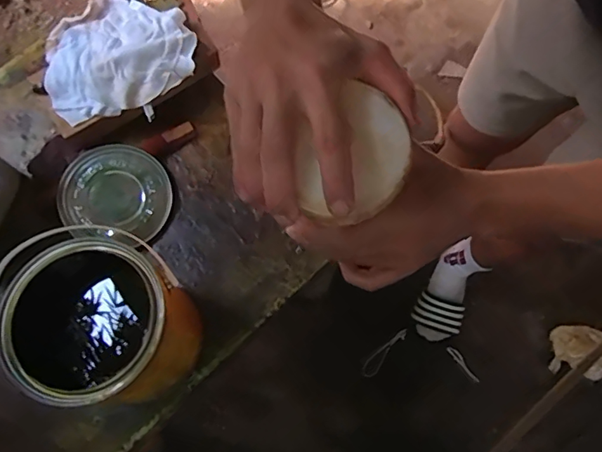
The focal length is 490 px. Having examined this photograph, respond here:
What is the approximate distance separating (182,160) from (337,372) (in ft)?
2.176

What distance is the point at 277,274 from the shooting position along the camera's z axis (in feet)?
2.294

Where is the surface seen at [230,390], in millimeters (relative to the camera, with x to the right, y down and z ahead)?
(-165, 385, 1134)

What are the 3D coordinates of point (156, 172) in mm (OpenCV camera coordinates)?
(-217, -80, 727)

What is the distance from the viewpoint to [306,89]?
291 mm

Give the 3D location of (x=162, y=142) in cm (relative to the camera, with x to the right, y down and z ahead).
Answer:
(-21.5, -12.9, 74.9)

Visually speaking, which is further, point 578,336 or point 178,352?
point 578,336

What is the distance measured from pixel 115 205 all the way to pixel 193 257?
137mm

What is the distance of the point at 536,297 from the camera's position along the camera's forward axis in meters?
1.217

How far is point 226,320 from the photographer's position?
0.678 meters

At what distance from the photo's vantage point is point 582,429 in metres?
1.141

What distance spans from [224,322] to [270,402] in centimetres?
53.8

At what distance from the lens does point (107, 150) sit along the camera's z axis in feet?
2.373

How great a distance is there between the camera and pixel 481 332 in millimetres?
1202

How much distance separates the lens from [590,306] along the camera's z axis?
118.7 cm

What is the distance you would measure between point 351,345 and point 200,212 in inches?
23.58

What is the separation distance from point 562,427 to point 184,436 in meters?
0.859

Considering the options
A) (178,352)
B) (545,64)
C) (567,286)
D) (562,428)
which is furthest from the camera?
(567,286)

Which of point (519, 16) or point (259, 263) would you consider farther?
point (259, 263)

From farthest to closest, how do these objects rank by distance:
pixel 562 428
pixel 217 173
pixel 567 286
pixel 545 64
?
1. pixel 567 286
2. pixel 562 428
3. pixel 217 173
4. pixel 545 64

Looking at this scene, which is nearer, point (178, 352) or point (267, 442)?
point (178, 352)

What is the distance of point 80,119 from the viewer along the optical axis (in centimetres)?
71.7

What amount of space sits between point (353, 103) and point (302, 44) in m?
0.049
